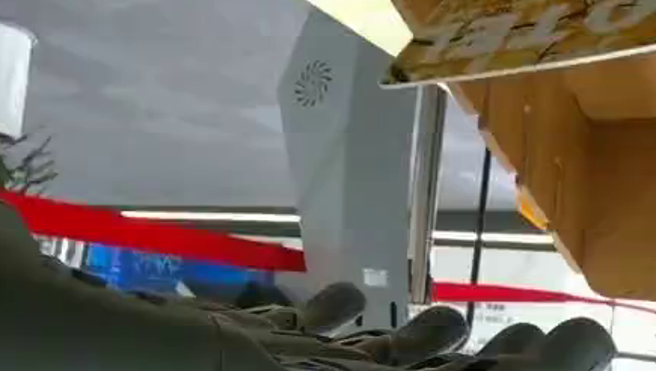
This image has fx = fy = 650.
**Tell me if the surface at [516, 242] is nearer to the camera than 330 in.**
yes

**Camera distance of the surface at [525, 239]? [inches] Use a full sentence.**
Seen from the camera, the surface at [525, 239] lies at a depth of 202.3 in.

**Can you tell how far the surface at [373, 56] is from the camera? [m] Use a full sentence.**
The surface at [373, 56] lies at roughly 1.190 m from the camera.

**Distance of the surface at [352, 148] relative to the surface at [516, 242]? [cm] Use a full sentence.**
The surface at [516, 242] and the surface at [352, 148] sit about 434.9 cm from each other.

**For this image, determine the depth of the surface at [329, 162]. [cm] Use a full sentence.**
The surface at [329, 162] has a depth from the camera of 116.3 cm.

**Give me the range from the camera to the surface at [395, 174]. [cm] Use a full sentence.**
The surface at [395, 174] appears at a camera distance of 120.9 cm.

